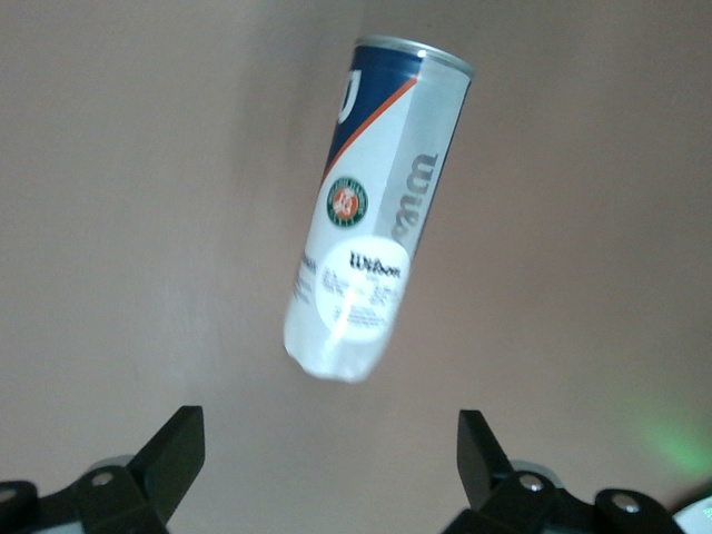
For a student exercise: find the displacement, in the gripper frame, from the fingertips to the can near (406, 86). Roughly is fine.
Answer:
right 36 millimetres / up 158 millimetres / forward 89 millimetres
